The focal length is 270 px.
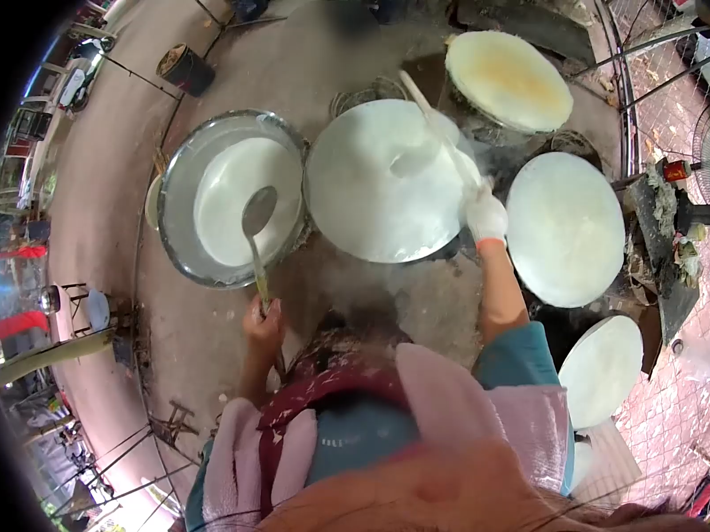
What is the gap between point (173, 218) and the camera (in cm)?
75.1

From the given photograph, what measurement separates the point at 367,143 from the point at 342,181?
10.4 cm

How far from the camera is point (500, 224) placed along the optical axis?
47.8 cm

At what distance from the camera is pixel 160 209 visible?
0.726 metres

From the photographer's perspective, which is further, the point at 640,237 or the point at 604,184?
the point at 640,237

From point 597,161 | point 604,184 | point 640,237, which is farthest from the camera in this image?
point 597,161

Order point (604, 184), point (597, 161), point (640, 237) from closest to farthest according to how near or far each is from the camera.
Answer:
point (604, 184), point (640, 237), point (597, 161)

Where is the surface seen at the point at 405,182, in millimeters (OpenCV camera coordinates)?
(104, -180, 559)

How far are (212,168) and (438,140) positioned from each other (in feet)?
2.525

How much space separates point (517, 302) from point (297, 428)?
0.383 meters

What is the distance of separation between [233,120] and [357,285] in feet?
3.036

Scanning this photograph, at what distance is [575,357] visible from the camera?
1.684ft

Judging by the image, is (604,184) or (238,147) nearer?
(604,184)

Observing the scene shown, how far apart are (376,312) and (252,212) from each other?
3.116ft

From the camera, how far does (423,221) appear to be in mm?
564

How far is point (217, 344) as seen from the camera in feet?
5.252

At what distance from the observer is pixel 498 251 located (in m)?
0.436

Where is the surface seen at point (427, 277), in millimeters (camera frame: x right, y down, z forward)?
(357, 55, 1310)

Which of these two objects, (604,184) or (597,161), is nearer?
(604,184)

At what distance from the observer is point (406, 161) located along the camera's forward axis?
0.555m

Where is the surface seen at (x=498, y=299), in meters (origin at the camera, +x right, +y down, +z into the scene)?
(0.235, 0.054, 0.404)

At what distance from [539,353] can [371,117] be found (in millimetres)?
583

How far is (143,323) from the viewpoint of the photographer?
5.447 feet
